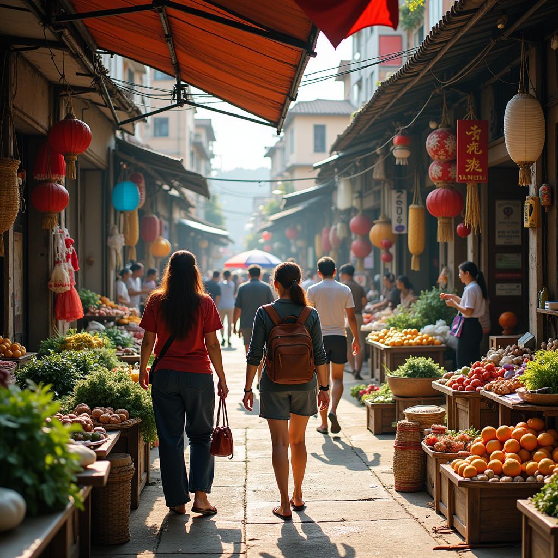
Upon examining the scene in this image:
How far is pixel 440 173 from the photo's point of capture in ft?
35.6

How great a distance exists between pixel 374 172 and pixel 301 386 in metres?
10.5

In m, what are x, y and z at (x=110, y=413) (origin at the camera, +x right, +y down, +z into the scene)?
(-1.38, 1.10, 5.99)

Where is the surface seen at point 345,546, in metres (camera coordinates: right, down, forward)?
(0.47, 1.91, 5.20)

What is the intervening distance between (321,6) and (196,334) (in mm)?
2637

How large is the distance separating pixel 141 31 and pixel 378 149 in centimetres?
757

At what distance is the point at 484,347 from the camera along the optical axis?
11.0 m

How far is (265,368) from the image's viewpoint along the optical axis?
5.87 metres

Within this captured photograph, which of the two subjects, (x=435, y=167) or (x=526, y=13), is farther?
(x=435, y=167)

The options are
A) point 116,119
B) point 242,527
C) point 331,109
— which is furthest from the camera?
point 331,109

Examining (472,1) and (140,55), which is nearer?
(472,1)

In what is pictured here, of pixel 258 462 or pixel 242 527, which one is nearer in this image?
pixel 242 527

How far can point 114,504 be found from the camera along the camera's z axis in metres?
5.23

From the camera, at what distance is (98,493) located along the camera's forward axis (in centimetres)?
521

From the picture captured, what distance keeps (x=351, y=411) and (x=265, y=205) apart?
4375 cm

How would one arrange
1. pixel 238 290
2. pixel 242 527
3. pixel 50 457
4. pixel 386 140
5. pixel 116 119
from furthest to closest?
pixel 386 140 > pixel 238 290 > pixel 116 119 > pixel 242 527 > pixel 50 457

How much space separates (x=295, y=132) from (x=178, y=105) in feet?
126

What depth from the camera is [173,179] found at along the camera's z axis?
20156 millimetres

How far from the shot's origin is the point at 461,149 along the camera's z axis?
962 centimetres

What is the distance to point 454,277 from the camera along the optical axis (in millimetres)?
12883

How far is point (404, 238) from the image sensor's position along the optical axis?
661 inches

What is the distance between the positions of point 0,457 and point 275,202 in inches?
1859

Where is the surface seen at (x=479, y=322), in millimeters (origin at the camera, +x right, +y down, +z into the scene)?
(2711, 592, 9828)
